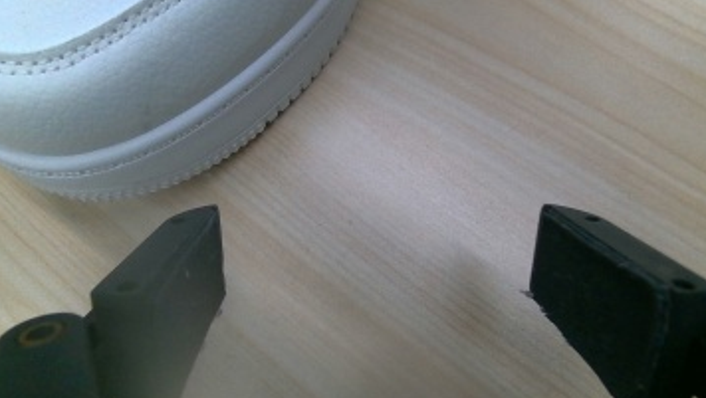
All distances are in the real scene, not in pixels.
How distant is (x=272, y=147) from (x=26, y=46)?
70 mm

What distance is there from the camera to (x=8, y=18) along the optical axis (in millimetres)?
91

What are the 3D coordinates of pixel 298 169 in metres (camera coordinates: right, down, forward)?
(-0.018, -0.010, 0.141)

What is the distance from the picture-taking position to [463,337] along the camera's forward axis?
12.9cm

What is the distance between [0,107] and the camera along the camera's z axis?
0.093m

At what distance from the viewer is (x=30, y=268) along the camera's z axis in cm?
13.7

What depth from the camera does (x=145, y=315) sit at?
62 mm

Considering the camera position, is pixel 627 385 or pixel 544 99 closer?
pixel 627 385

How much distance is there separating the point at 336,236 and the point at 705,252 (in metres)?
0.112

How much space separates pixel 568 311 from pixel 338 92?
9.7 centimetres

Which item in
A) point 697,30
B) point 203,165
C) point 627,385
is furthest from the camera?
point 697,30

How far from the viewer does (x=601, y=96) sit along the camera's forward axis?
5.68 inches

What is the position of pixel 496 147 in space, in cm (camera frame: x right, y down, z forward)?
(4.7, -1.7, 14.2)

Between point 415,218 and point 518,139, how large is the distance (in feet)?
0.141

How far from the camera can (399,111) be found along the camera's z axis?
0.475 feet

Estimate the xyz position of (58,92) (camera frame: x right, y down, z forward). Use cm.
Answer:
(-6.4, -2.3, 9.2)

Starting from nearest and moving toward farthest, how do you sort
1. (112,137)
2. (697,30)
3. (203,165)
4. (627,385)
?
(627,385), (112,137), (203,165), (697,30)

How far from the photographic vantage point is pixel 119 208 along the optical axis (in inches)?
5.53

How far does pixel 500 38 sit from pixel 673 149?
0.215 ft

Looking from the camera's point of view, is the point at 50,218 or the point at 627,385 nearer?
the point at 627,385

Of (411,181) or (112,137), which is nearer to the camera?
(112,137)

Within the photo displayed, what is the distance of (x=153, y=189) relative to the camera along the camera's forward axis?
0.124 m

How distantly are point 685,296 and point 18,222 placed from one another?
0.584 feet
